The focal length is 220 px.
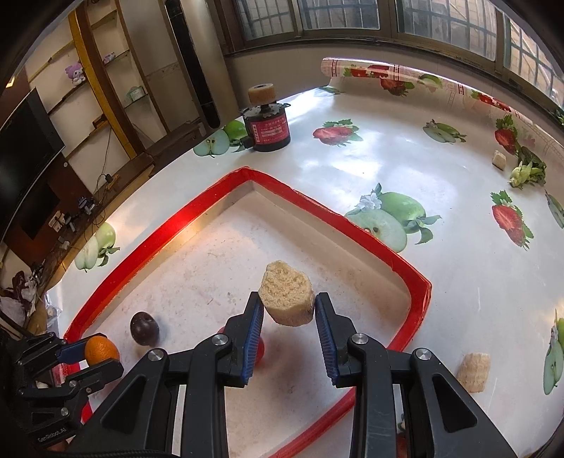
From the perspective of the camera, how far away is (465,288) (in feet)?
0.425

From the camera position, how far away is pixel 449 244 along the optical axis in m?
0.154

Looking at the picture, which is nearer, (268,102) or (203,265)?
(203,265)

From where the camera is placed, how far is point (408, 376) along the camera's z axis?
0.062 m

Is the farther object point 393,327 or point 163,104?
point 163,104

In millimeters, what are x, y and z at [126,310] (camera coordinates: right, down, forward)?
(-165, 69, 168)

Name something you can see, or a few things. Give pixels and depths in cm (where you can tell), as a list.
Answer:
- green vegetable (527, 173)
- orange (100, 350)
- beige bread chunk (287, 298): 10.5 cm

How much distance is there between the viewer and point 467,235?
154 mm

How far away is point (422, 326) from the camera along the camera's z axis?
0.124 meters

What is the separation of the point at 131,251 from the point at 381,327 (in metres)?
0.272

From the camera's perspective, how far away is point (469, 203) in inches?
6.83

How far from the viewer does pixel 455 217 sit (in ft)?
0.550

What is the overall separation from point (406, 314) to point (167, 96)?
7.037 ft

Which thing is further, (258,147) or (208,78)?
(208,78)

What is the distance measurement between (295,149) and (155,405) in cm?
29.2

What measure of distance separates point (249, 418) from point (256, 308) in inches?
3.32

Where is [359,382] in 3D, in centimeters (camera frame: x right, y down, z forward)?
(2.5, 5.0, 6.2)

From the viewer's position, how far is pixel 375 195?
7.89 inches
